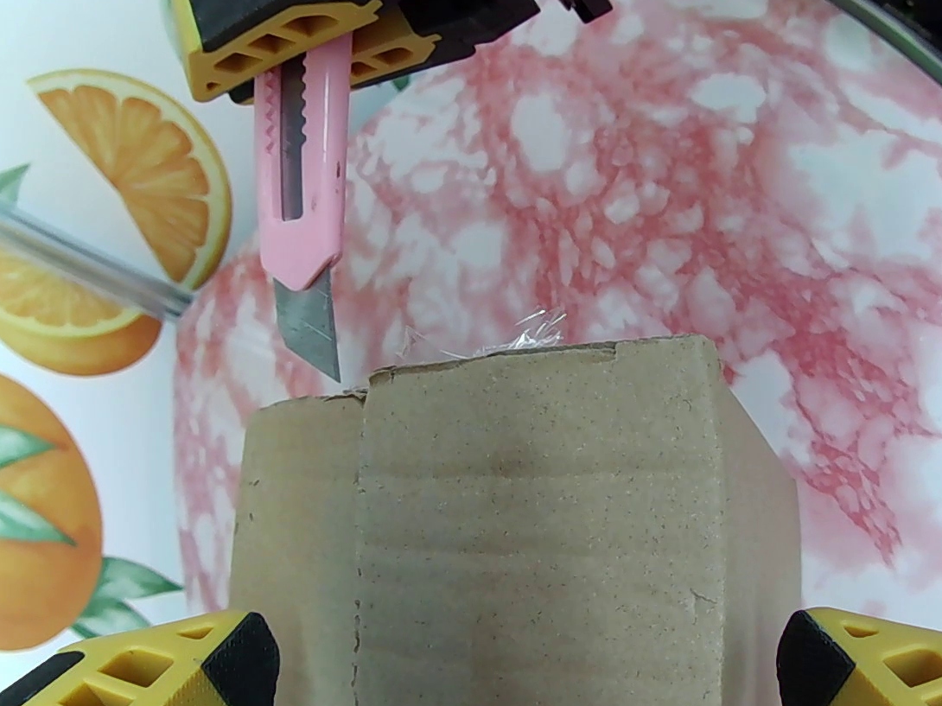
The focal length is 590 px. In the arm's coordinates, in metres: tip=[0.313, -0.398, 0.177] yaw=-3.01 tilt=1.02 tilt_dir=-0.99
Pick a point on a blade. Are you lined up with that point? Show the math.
Blade: pixel (307, 318)
Going straight down, the gripper lands at: (726, 598)
Offset right in the image ≈ -0.050 m
Offset up in the image ≈ 0.071 m
Image right, in the arm's axes = (cos(yaw), sin(yaw)) = (cos(-3.01), sin(-3.01)) = (-0.991, -0.131)
Image up, in the arm's axes = (-sin(yaw), cos(yaw)) = (0.131, -0.991)
Move = offset right · image right + offset up · image up = -0.050 · (-0.991, -0.131) + 0.071 · (0.131, -0.991) = (0.059, -0.064) m
New position = tip + move = (0.313, -0.398) + (0.059, -0.064) = (0.372, -0.462) m
Distance to move = √(0.059² + (-0.064)²) = 0.087 m
Lined up (within 0.02 m)? 0.087 ≥ 0.02, so no
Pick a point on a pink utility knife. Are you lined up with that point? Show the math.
Pink utility knife: pixel (302, 97)
Going straight down, the gripper lands at: (726, 598)
Offset right in the image ≈ -0.029 m
Offset up in the image ≈ 0.113 m
Image right, in the arm's axes = (cos(yaw), sin(yaw)) = (cos(-3.01), sin(-3.01)) = (-0.991, -0.131)
Image up, in the arm's axes = (-sin(yaw), cos(yaw)) = (0.131, -0.991)
Move = offset right · image right + offset up · image up = -0.029 · (-0.991, -0.131) + 0.113 · (0.131, -0.991) = (0.044, -0.108) m
New position = tip + move = (0.313, -0.398) + (0.044, -0.108) = (0.357, -0.506) m
Distance to move = √(0.044² + (-0.108)²) = 0.117 m
Lined up (within 0.02 m)? 0.117 ≥ 0.02, so no
